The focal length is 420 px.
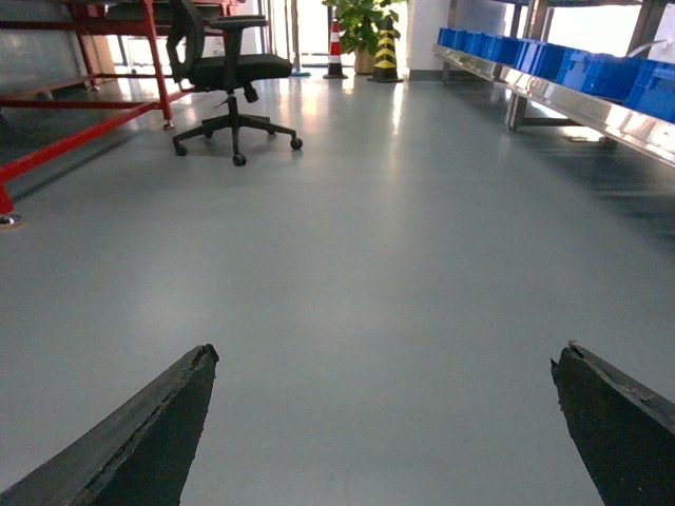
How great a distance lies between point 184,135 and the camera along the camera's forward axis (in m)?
2.145

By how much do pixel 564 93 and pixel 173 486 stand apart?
206.3 centimetres

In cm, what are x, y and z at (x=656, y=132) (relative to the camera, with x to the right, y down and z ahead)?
(92.3, -39.0, 123.8)

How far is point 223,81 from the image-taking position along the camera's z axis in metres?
1.912

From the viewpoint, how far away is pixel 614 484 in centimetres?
8.1

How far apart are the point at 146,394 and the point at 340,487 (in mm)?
699

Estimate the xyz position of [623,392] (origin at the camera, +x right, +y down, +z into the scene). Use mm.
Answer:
(52, 24, 78)

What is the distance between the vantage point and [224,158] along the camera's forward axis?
6.979ft

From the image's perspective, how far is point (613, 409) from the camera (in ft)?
0.259

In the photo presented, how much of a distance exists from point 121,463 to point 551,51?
7.634 ft

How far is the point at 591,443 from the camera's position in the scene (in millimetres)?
87

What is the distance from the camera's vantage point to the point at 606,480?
0.083 metres

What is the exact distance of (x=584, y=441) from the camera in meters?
0.089

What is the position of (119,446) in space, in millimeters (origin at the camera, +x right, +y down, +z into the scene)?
(-37, 30, 69)

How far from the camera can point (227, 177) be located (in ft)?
6.193
